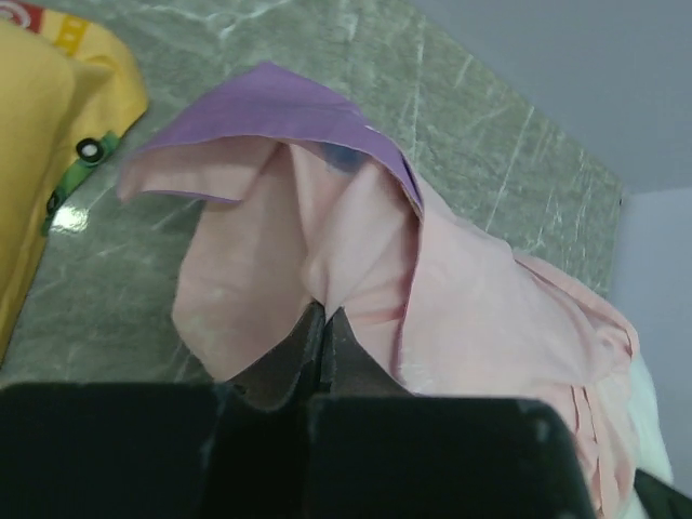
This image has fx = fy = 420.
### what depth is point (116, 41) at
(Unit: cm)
~29.4 cm

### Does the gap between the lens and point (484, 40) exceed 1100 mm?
no

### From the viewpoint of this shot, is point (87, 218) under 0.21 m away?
no

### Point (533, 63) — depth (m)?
~0.554 m

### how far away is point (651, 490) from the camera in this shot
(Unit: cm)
~42.5 cm

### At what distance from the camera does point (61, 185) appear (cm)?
~28.9 cm

